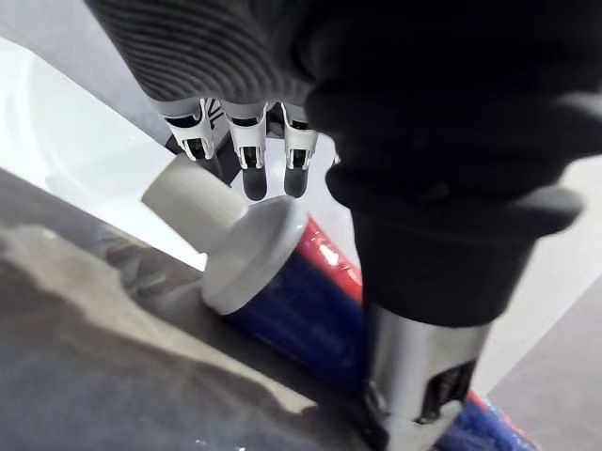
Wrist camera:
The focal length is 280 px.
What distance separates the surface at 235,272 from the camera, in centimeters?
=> around 8.9 centimeters
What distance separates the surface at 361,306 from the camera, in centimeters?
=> around 8.6 centimeters
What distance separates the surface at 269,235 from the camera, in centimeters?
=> around 8.8 centimeters
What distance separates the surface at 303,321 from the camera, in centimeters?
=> around 8.8 centimeters
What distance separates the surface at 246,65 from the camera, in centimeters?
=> around 6.4 centimeters
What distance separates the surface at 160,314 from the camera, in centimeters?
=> around 8.4 centimeters
